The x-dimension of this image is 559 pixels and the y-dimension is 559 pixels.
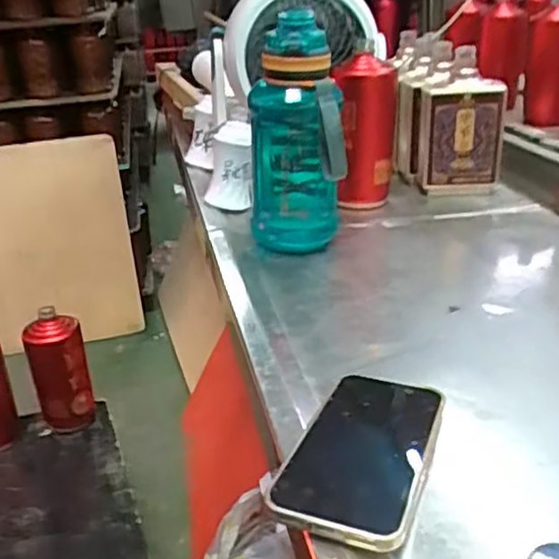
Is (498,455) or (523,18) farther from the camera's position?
(523,18)

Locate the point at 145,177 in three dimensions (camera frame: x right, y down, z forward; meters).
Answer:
(-0.518, -0.393, 2.585)

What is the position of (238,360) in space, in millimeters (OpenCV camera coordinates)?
(-79, 154, 1266)

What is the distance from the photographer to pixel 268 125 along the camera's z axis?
2.280 feet

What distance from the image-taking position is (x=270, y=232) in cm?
71.1

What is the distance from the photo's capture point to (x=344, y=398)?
1.455ft

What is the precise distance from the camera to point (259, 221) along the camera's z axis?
71.7cm

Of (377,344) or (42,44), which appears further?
(42,44)

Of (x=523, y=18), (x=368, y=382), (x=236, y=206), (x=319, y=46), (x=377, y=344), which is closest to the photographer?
(x=368, y=382)

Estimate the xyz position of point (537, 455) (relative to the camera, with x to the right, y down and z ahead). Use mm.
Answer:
(159, 109, 409)

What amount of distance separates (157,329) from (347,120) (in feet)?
4.012

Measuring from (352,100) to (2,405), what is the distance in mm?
645

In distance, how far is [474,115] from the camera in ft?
2.772

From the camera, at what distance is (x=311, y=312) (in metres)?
0.593

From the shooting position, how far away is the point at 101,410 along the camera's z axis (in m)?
1.037

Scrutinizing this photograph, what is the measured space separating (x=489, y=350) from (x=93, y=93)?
1.344 m

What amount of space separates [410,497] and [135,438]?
47.52 inches

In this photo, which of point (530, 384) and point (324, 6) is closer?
point (530, 384)

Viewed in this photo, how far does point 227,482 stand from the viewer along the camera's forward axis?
50.39 inches

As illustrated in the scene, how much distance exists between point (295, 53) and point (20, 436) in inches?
26.59

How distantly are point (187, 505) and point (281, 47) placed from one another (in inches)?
38.55

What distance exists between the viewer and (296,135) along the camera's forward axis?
68.9 centimetres

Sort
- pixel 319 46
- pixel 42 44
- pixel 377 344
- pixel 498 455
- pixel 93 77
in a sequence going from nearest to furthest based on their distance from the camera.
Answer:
1. pixel 498 455
2. pixel 377 344
3. pixel 319 46
4. pixel 42 44
5. pixel 93 77
